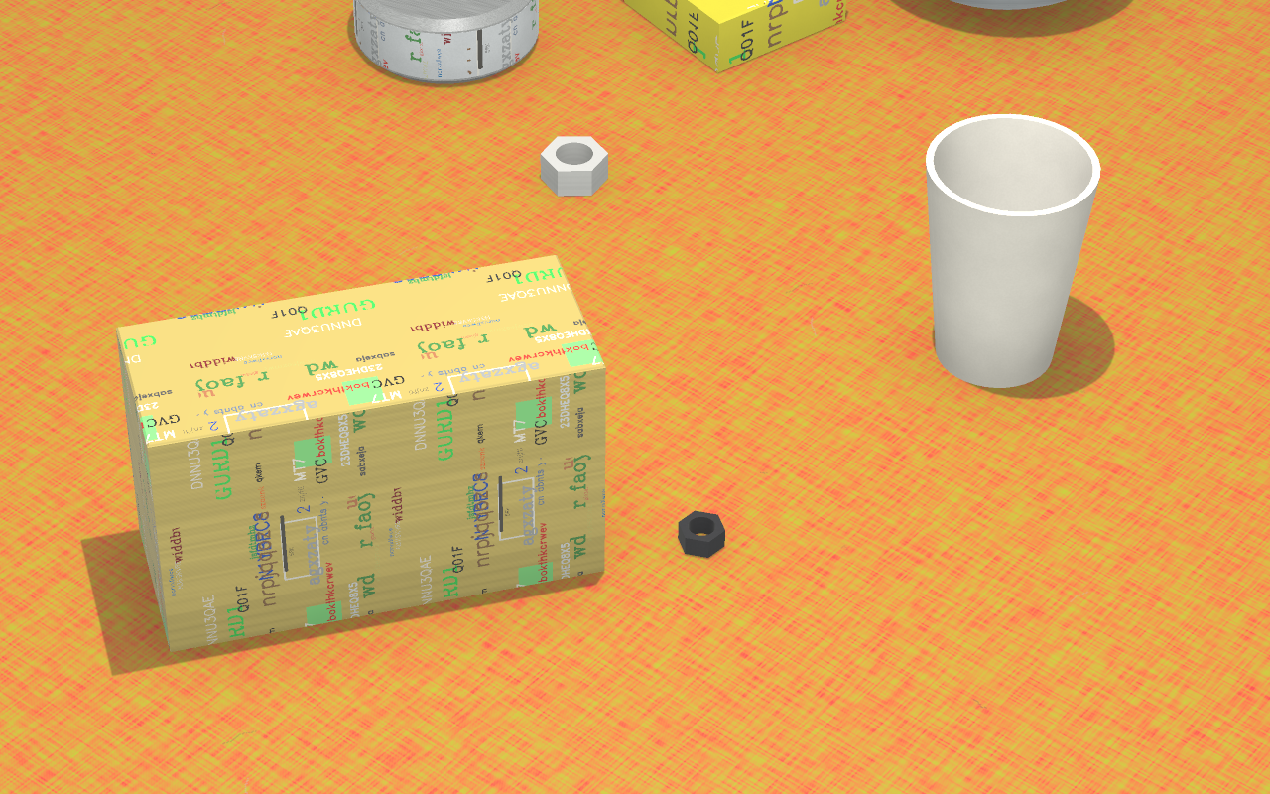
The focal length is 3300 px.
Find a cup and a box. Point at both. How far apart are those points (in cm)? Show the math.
Cup: pixel (1004, 253), depth ≈ 128.6 cm
Box: pixel (365, 450), depth ≈ 118.1 cm
Difference across the image ≈ 25.2 cm
Depth difference = 128.6 − 118.1 = 10.5 cm
Straight-line distance = √(difference across the image² + depth difference²) = √(25.2² + 10.5²) = 27.3 cm
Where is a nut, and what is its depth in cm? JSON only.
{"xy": [702, 526], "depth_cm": 126.8}
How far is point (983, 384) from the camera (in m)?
1.339
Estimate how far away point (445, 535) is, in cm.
121.9
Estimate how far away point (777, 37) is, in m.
1.520
